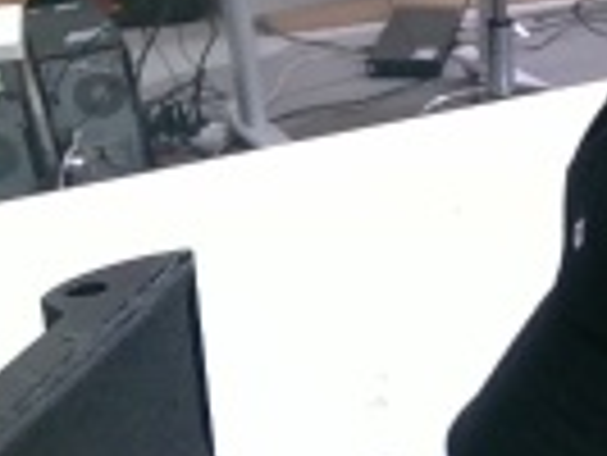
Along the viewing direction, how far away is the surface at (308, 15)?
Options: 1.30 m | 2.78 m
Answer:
2.78 m
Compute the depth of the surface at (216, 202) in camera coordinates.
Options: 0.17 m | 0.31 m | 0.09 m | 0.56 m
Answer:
0.56 m
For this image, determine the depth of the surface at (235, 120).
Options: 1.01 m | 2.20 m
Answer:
2.20 m
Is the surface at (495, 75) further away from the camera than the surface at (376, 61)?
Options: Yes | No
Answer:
No
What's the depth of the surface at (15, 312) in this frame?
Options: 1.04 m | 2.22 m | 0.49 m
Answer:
0.49 m
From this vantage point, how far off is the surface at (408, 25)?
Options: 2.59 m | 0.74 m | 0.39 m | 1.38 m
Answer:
2.59 m
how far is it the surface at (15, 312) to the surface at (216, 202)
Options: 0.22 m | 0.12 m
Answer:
0.12 m
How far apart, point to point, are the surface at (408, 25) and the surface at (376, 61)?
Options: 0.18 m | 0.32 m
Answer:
0.18 m
